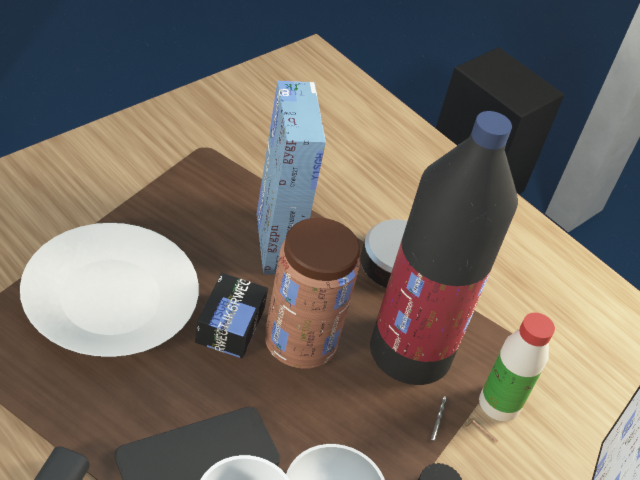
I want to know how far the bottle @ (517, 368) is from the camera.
94.3 cm

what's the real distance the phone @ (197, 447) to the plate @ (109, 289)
20.9 cm

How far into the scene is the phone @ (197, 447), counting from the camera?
92.0 cm

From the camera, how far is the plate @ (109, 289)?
103.5 cm

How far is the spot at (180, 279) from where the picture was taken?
104.6 cm

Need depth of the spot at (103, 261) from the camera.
106.0 cm

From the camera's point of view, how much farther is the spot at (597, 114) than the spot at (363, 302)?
122.8 cm

